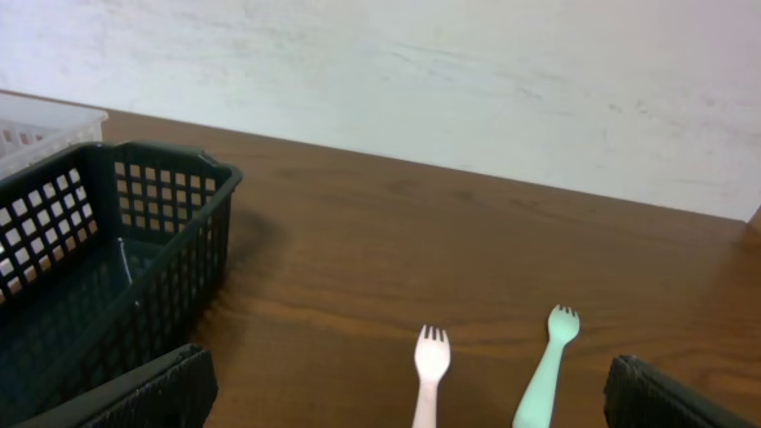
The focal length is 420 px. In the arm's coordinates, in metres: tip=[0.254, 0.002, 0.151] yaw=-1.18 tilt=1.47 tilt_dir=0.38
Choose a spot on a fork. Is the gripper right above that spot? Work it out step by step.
Fork: at (431, 356)
Going straight down, the gripper lands: below the image
Offset right in the image: about 0.035 m
Offset up in the image: about 0.153 m
Image right, in the arm's axes = (cos(yaw), sin(yaw)) = (cos(-1.18), sin(-1.18)) = (0.381, -0.925)
Image up, in the arm's axes = (-sin(yaw), cos(yaw)) = (0.925, 0.381)
Move = offset right * image right + offset up * image up = 0.035 * (0.381, -0.925) + 0.153 * (0.925, 0.381) = (0.155, 0.026) m
Goal = tip + move = (0.254, 0.002) + (0.155, 0.026) = (0.409, 0.028) m
Distance to move = sqrt(0.155^2 + 0.026^2) = 0.157 m
Lined up (within 0.02 m)? 0.157 >= 0.02, so no
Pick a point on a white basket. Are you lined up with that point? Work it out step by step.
White basket: at (27, 133)
Going straight down, the gripper lands: below the image
Offset right in the image: about -0.331 m
Offset up in the image: about 0.291 m
Image right, in the arm's axes = (cos(yaw), sin(yaw)) = (cos(-1.18), sin(-1.18)) = (0.381, -0.925)
Image up, in the arm's axes = (-sin(yaw), cos(yaw)) = (0.925, 0.381)
Move = offset right * image right + offset up * image up = -0.331 * (0.381, -0.925) + 0.291 * (0.925, 0.381) = (0.143, 0.417) m
Goal = tip + move = (0.254, 0.002) + (0.143, 0.417) = (0.397, 0.419) m
Distance to move = sqrt(0.143^2 + 0.417^2) = 0.441 m
Lined up (within 0.02 m)? 0.441 >= 0.02, so no
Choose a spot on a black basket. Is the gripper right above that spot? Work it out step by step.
Black basket: at (114, 212)
Going straight down, the gripper lands: below the image
Offset right in the image: about -0.233 m
Offset up in the image: about 0.237 m
Image right, in the arm's axes = (cos(yaw), sin(yaw)) = (cos(-1.18), sin(-1.18)) = (0.381, -0.925)
Image up, in the arm's axes = (-sin(yaw), cos(yaw)) = (0.925, 0.381)
Move = offset right * image right + offset up * image up = -0.233 * (0.381, -0.925) + 0.237 * (0.925, 0.381) = (0.130, 0.306) m
Goal = tip + move = (0.254, 0.002) + (0.130, 0.306) = (0.384, 0.308) m
Distance to move = sqrt(0.130^2 + 0.306^2) = 0.332 m
Lined up (within 0.02 m)? 0.332 >= 0.02, so no
